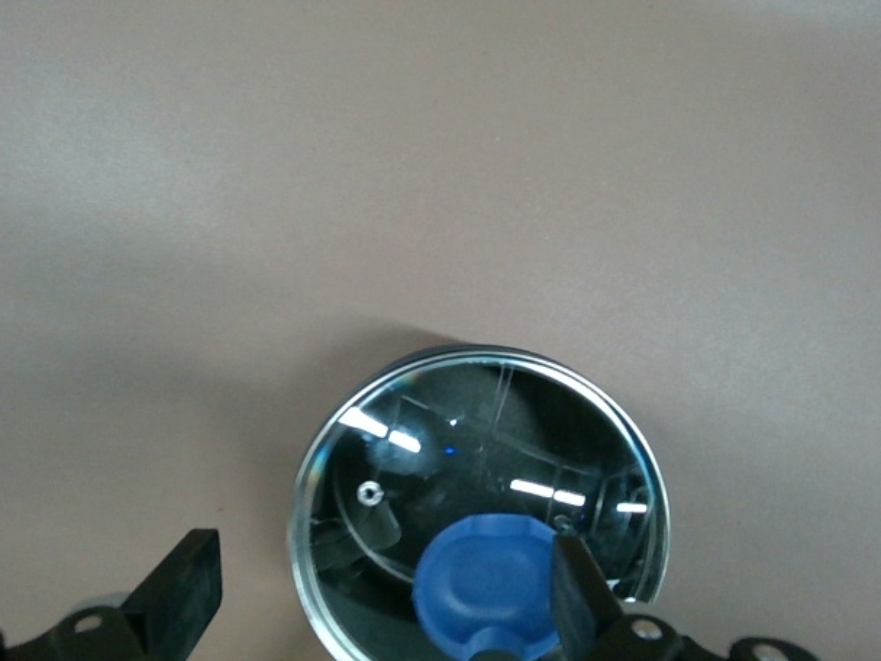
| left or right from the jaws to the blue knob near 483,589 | right |
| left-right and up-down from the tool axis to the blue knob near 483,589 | right by 3.3 centimeters, down by 2.8 centimeters |
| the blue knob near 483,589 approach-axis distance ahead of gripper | 4.0 centimeters |
